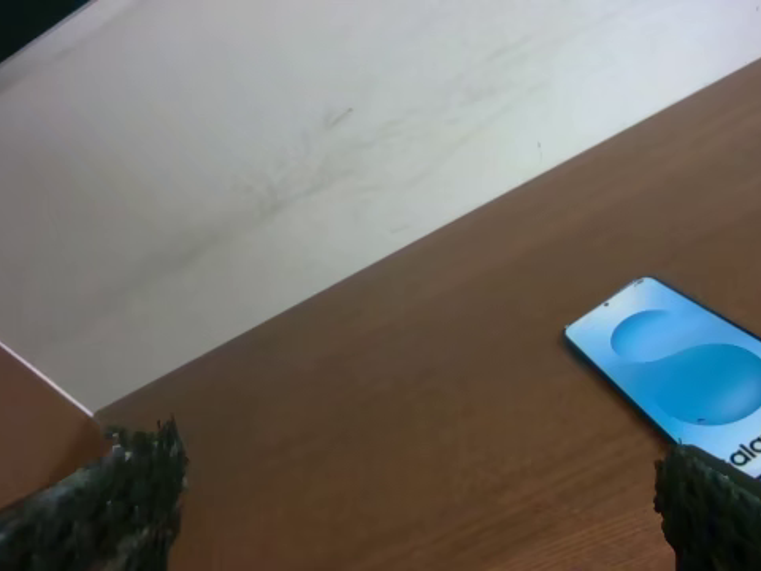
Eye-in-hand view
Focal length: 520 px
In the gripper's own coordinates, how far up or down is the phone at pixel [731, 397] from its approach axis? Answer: Move 9.1 cm down.
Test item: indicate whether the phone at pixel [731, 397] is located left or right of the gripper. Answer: Right for the phone at pixel [731, 397].
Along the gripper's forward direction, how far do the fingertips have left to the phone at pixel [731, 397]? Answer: That'd be 13.6 cm.
